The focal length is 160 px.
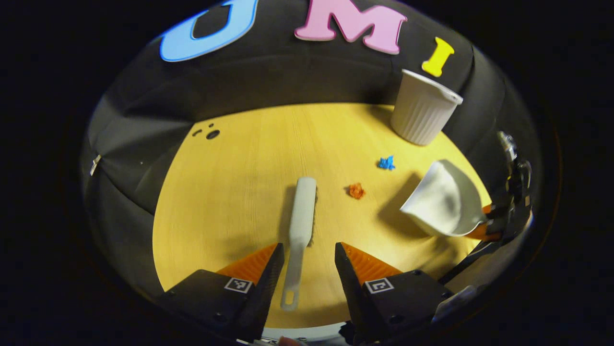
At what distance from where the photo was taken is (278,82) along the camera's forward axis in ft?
1.17

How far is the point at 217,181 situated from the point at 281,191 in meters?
0.16

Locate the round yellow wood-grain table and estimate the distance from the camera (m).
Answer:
(230, 202), 0.294 m

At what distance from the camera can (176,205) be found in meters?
0.26

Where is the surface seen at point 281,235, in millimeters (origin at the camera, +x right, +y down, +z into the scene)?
(-45, 122, 256)

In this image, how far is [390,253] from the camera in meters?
0.23

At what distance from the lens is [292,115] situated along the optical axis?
456mm

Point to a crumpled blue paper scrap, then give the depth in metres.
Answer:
(386, 163), 0.343 metres

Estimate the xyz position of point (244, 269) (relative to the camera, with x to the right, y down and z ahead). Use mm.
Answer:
(-47, 80, 89)

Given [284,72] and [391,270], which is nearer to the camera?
[391,270]

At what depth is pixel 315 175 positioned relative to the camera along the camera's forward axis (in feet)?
1.12

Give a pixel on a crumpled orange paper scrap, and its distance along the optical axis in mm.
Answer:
[356, 191], 302 mm

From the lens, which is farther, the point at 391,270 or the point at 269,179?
the point at 269,179

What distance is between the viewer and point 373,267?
3.57 inches

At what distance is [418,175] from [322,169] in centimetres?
26.4

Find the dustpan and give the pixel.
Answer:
[443, 199]

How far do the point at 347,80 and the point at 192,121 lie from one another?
0.54 meters

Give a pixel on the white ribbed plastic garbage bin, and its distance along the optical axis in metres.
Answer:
(424, 108), 0.279 metres

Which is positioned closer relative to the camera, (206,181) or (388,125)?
(206,181)

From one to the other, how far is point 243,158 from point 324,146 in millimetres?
212

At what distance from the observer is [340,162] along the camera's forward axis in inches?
14.43

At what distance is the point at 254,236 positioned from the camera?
0.25 m

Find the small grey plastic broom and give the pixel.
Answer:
(301, 225)
